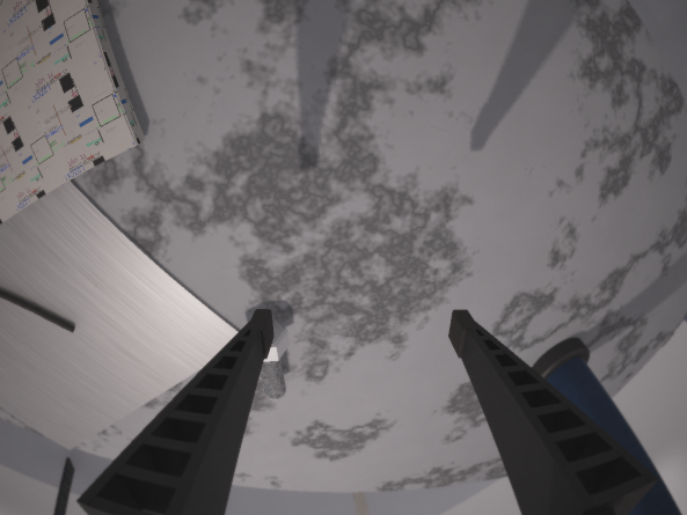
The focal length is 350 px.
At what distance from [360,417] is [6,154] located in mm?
408

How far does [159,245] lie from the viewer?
0.702 feet

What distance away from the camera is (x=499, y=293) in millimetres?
293

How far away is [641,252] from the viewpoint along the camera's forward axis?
308 millimetres

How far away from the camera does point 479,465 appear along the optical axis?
22.40 inches

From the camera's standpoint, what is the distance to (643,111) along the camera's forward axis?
0.209 m

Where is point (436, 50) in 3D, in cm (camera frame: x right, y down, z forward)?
(5.3, -12.1, 17.4)

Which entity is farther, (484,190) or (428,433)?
(428,433)

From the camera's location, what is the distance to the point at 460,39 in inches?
6.75

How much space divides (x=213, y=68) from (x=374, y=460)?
1.649ft

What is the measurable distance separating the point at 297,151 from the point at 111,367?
26.0 centimetres

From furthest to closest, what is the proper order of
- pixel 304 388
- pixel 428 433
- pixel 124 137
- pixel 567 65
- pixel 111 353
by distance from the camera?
pixel 428 433 → pixel 304 388 → pixel 111 353 → pixel 567 65 → pixel 124 137

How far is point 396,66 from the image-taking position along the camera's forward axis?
0.177 metres

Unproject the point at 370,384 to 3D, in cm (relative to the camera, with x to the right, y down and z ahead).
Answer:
(2.7, 12.8, 33.4)

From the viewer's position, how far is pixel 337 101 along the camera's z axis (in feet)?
0.605

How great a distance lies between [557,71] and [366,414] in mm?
377

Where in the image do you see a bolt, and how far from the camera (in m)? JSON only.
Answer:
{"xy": [275, 368], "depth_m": 0.263}

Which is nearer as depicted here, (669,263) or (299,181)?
(299,181)

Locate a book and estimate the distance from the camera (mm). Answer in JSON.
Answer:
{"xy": [45, 93], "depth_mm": 130}
